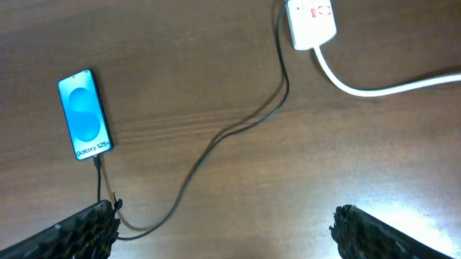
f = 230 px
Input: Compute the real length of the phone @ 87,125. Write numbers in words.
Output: One hundred fifty-eight millimetres
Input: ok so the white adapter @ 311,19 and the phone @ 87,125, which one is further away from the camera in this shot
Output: The phone
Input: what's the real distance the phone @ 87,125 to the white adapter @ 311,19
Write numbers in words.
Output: Four hundred twenty-six millimetres
